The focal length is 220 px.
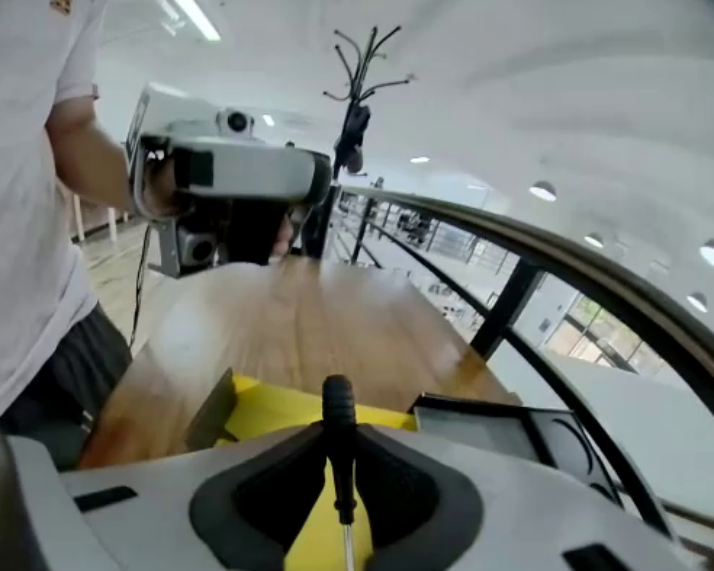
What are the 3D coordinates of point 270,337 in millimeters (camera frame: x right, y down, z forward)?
(-125, 74, 296)

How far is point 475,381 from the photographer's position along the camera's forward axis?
33.8 cm

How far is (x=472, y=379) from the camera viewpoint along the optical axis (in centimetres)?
33.9

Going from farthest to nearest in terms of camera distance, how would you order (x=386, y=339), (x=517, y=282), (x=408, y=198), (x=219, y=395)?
(x=408, y=198) → (x=517, y=282) → (x=386, y=339) → (x=219, y=395)

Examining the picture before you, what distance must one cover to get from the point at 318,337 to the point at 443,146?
664.4 centimetres

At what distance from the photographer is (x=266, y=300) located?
380mm

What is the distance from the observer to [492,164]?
518.2 cm

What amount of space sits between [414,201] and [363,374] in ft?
2.668

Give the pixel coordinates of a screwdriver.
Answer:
[338, 411]

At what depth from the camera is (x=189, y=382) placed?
0.188 m

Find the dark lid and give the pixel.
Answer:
(508, 427)

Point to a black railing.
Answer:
(566, 284)

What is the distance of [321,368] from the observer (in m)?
0.274

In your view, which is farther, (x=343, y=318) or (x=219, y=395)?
(x=343, y=318)

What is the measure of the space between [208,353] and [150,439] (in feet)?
0.410

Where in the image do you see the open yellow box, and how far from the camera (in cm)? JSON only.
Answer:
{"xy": [270, 411], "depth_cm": 18.8}

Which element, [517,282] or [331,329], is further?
[517,282]

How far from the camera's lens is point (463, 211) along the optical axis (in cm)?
62.9

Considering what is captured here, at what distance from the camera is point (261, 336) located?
0.958ft

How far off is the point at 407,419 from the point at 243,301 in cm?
31.6

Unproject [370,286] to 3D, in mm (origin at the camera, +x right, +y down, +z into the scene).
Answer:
(35, 3, 562)
